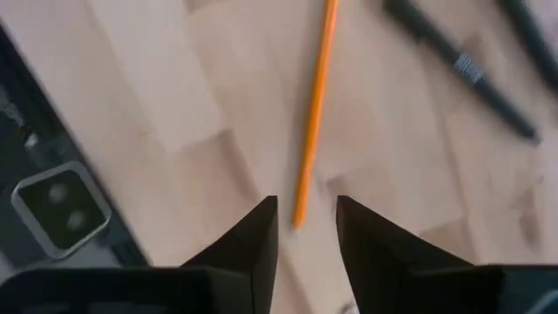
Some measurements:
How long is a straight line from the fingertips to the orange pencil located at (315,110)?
~76 mm
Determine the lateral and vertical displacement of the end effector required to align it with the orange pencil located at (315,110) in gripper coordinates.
7 mm to the right, then 22 mm up
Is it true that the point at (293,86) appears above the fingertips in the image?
yes
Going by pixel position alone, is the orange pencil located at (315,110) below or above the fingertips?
above
